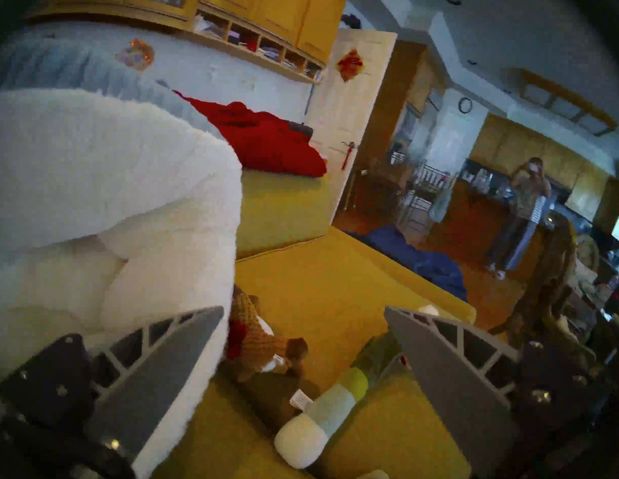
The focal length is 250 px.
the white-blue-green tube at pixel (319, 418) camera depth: 11.0 in
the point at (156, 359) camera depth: 2.6 in
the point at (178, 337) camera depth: 3.1 in
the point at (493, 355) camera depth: 2.4 in
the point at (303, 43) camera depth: 73.4 in
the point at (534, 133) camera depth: 146.4 in
